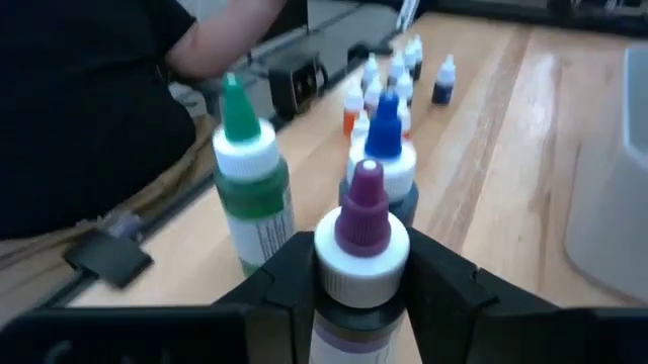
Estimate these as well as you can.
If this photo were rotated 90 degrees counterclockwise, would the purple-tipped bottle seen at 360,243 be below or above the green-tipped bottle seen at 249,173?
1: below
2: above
2
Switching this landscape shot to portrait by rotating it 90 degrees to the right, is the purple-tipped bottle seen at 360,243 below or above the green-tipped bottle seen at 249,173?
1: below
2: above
1
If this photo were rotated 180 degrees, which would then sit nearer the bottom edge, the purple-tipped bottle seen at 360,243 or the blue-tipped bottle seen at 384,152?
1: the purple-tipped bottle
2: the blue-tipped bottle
2
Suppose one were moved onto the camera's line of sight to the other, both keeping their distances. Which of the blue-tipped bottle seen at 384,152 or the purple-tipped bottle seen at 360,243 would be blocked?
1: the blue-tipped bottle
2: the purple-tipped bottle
1
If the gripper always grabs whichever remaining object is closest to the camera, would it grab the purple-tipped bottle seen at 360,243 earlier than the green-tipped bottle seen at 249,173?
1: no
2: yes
2
